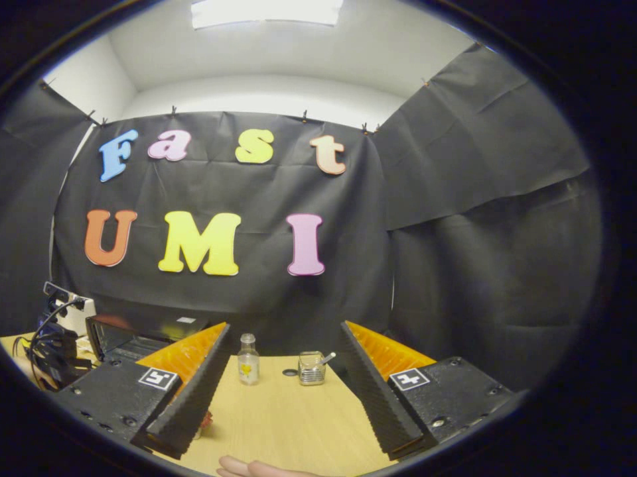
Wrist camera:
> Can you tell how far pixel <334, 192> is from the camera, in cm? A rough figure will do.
Maybe 105cm.
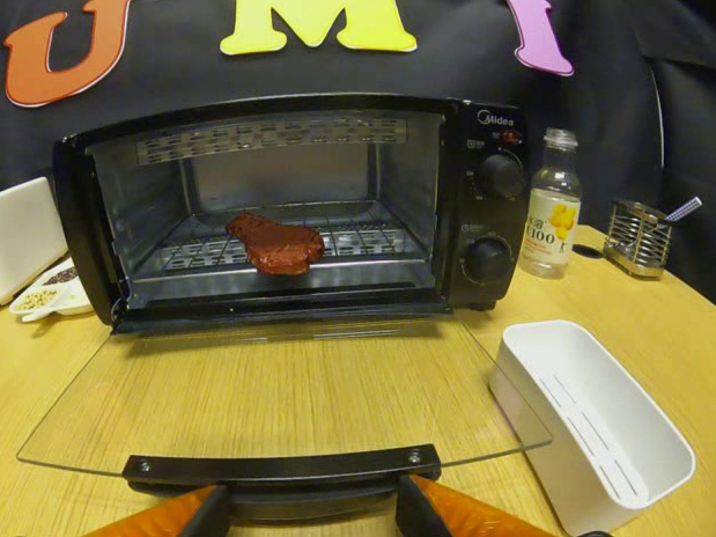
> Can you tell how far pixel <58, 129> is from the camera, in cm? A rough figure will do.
Maybe 46cm.
